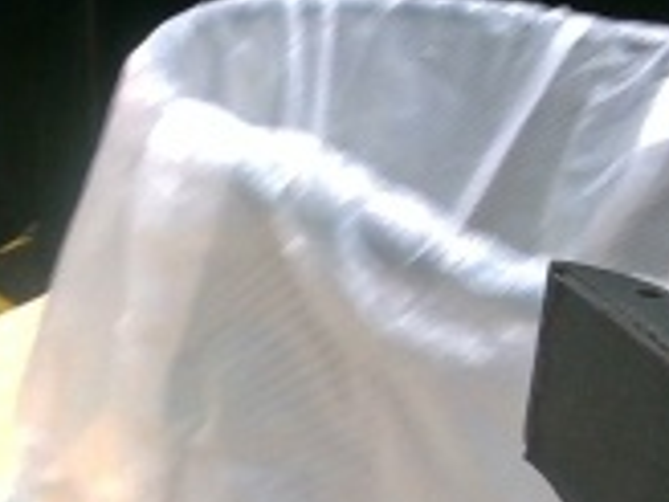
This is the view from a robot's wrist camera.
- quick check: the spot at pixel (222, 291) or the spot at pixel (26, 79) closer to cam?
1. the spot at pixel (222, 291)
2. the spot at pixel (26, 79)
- 1. the spot at pixel (222, 291)
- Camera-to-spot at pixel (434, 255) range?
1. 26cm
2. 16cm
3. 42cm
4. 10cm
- 2. 16cm
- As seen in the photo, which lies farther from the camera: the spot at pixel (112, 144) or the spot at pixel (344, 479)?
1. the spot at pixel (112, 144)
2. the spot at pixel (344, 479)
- 1. the spot at pixel (112, 144)
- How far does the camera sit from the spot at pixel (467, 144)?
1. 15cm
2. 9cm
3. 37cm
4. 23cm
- 3. 37cm
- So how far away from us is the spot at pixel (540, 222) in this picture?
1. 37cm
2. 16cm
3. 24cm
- 1. 37cm
